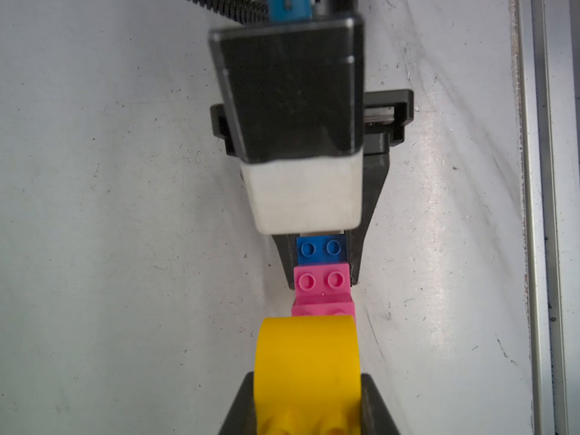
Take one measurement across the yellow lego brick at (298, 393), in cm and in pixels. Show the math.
Physical span: about 3.1 cm
Endpoints: (253, 393), (360, 393)
Span in the image = 360 - 253 = 107 px
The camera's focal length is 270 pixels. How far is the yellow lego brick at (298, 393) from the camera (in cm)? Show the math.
Distance = focal length * physical span / span in the image = 270 * 3.1 / 107 = 7.8 cm
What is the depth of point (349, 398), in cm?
7.7
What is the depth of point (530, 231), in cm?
20.6
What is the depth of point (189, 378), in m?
0.207
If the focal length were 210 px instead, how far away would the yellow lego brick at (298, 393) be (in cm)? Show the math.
Distance = focal length * physical span / span in the image = 210 * 3.1 / 107 = 6.1 cm
